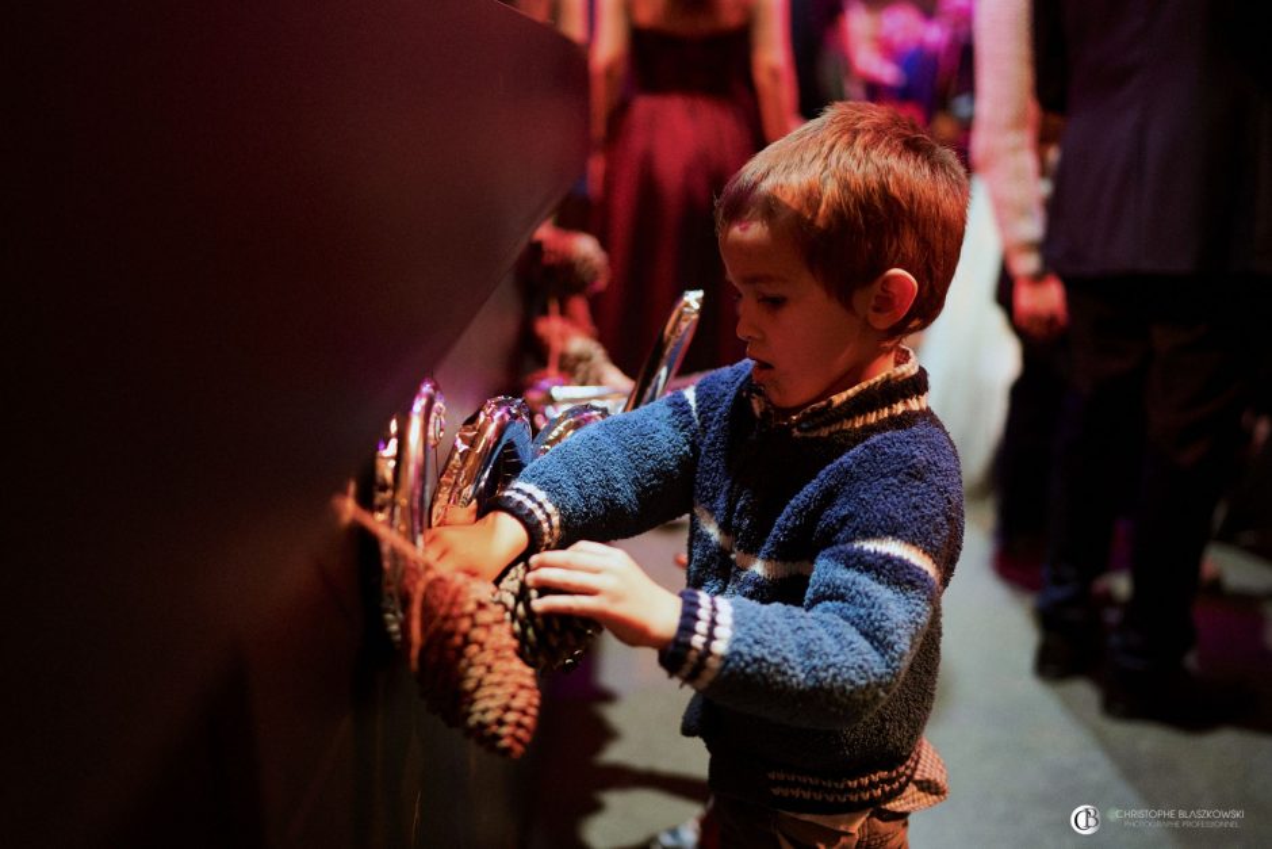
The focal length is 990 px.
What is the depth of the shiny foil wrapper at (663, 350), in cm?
68.8
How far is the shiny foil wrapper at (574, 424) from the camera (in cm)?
62.4
